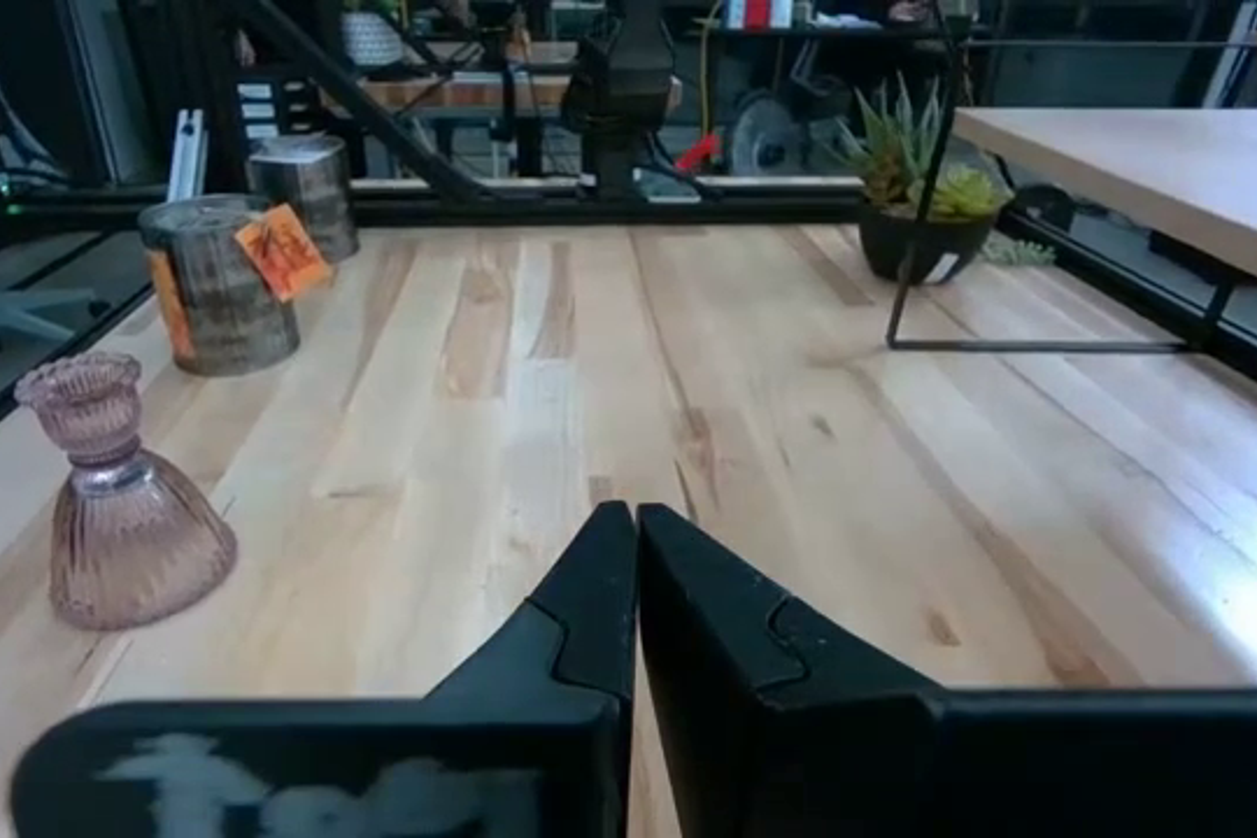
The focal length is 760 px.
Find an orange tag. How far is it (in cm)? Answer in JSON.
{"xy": [282, 252], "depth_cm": 44.4}
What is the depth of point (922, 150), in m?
0.571
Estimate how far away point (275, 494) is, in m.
0.354
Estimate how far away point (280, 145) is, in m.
0.590
